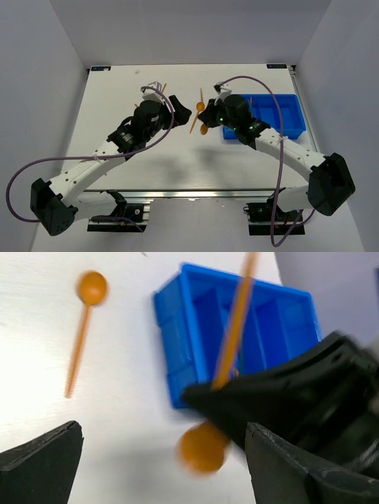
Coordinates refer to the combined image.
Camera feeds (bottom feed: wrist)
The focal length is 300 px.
Centering the tool tip on the tray at (177, 325) calls for a sideways translation of 1.0 cm right.
Projected onto the approach axis, the distance from the fingertips to the tray at (177, 325) comes to 26.0 cm.
